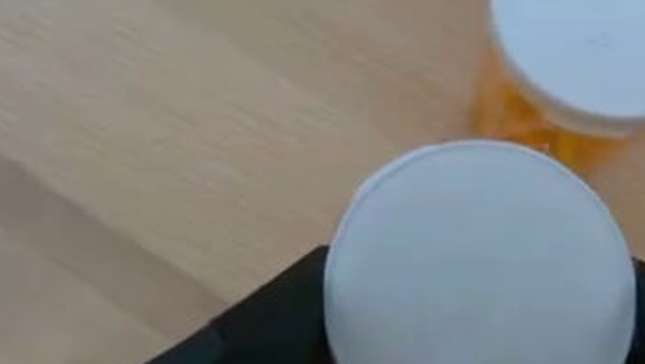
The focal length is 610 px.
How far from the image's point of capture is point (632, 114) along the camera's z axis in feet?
0.332

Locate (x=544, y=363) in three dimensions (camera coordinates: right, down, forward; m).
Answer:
(0.030, 0.025, 0.081)

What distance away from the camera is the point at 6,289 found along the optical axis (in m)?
0.330

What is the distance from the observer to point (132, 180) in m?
0.179

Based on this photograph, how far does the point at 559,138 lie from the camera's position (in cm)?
12.1

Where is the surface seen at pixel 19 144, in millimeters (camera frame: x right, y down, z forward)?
(-84, -11, 186)

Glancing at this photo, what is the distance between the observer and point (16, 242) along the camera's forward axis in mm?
336

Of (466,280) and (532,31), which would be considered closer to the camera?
(466,280)

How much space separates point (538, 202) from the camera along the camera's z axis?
3.37 inches

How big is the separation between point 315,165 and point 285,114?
0.058 feet

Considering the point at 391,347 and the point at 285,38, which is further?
the point at 285,38

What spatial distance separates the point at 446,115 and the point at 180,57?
0.260ft

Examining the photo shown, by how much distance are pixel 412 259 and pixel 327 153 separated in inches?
3.54

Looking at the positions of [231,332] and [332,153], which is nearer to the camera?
[231,332]

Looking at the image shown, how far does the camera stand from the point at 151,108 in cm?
18.4

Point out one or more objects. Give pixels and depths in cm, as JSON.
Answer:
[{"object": "white cap", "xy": [479, 295], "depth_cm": 8.4}]

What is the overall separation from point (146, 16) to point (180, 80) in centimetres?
2.4

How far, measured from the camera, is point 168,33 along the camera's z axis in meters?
0.190
